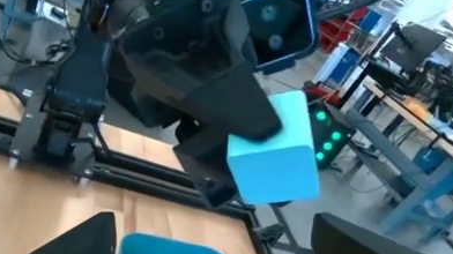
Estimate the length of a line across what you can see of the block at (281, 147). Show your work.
True span ~ 3.2 cm
Opposite edges: (227, 155), (314, 143)
Span in pixels = sqrt((314 - 227)**2 + (155 - 143)**2) = 88 px
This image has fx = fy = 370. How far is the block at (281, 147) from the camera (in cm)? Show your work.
Distance from the camera = focal length * true span / span in pixels = 370 * 3.2 / 88 = 13.5 cm
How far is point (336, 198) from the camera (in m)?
3.187
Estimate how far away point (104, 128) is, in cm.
72.1
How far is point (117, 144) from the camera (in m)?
0.691
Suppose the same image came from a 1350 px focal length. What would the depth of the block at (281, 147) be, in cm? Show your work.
Distance from the camera = focal length * true span / span in pixels = 1350 * 3.2 / 88 = 49.1 cm
